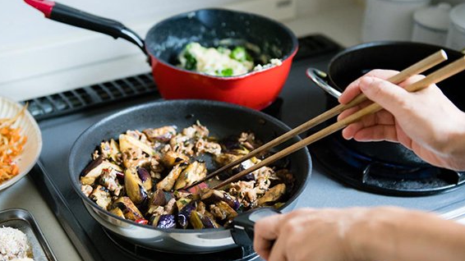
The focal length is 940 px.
Tell which is farther away: the pair of chopsticks at pixel (347,119) or the red enamel pot at pixel (208,36).
The red enamel pot
Tell which is farther away: the white ceramic canister at pixel (393,6) or the cooked vegetable in pot at pixel (173,168).
The white ceramic canister
Next: overall length of the red enamel pot at pixel (208,36).
34.9 cm
What's the real length of the cooked vegetable in pot at pixel (173,168), longest dimension?
23.4 cm
